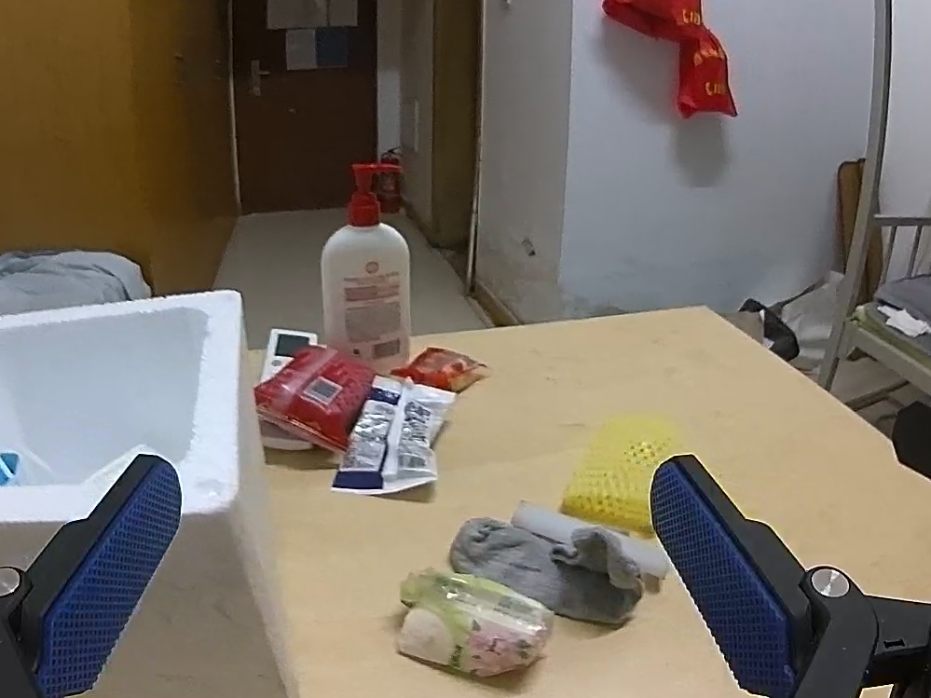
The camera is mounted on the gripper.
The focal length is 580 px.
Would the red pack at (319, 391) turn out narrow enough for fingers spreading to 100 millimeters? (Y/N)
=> Y
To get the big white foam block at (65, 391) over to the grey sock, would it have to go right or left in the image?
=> right
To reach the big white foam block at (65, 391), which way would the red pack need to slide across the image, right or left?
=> left
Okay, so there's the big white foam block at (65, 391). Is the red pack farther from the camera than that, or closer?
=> farther
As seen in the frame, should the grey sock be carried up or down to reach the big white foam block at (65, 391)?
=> up
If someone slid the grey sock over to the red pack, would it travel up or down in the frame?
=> up
